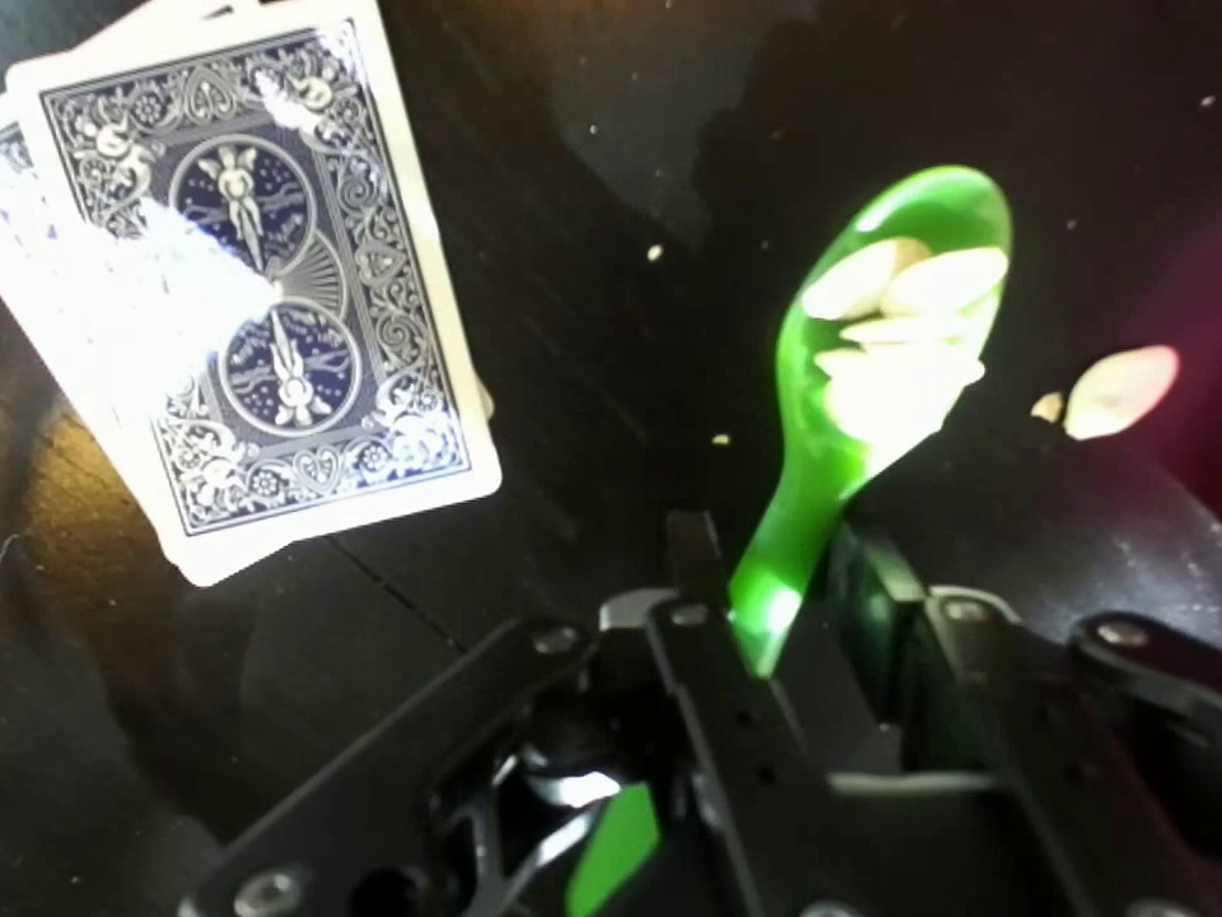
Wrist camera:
Along its longest axis, the loose seed at 1122,391 measures 2.3 cm.
The loose seed at 1122,391 measures 1.4 cm across.
The distance from the camera to the green spoon at 808,497 is 15.7 cm.
